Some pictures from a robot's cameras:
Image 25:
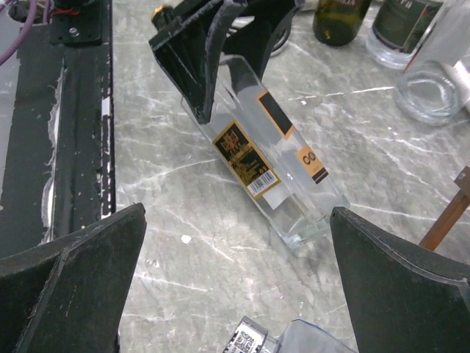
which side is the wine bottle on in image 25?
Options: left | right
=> right
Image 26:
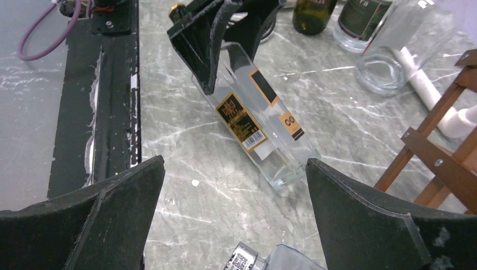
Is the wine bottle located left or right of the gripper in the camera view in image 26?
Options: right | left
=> right
